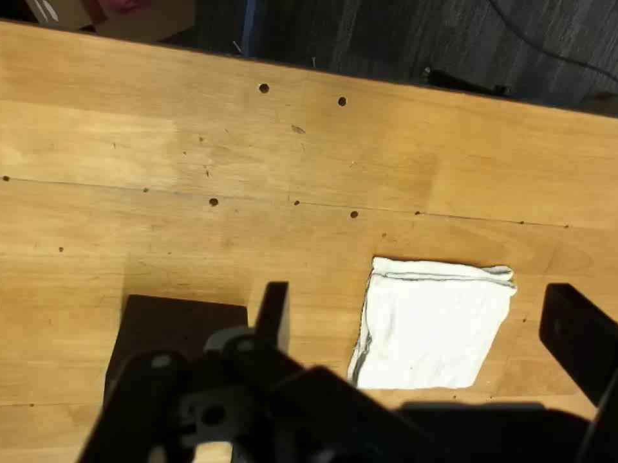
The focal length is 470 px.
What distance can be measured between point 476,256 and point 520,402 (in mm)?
318

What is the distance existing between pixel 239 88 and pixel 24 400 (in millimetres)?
469

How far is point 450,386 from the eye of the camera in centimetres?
69.4

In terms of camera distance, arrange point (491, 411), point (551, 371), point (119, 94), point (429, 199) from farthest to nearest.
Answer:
point (551, 371), point (429, 199), point (119, 94), point (491, 411)

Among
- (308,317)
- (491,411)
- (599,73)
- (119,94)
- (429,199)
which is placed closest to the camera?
(491,411)

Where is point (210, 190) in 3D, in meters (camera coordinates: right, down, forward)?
(-0.105, -0.044, 0.508)

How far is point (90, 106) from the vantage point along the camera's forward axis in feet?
1.479

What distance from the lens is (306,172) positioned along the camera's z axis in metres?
0.515

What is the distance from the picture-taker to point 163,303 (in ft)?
1.818

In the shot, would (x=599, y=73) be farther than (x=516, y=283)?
Yes

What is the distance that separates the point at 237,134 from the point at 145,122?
0.087 metres

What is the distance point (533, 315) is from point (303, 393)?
0.677 m

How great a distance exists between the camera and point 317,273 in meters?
0.579

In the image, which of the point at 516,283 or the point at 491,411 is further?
the point at 516,283

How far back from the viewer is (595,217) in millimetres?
607

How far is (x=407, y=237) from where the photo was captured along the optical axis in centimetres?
57.6

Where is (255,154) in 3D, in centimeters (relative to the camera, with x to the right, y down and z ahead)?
(-5.6, -8.1, 49.7)

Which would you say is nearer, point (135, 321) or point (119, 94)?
point (119, 94)

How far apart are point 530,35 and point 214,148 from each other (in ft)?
4.129

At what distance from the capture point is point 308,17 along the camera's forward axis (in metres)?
1.260

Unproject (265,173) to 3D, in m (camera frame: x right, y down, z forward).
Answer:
(-0.046, -0.062, 0.509)

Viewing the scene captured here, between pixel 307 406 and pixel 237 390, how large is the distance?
0.095 feet

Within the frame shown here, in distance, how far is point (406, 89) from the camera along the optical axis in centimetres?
48.9
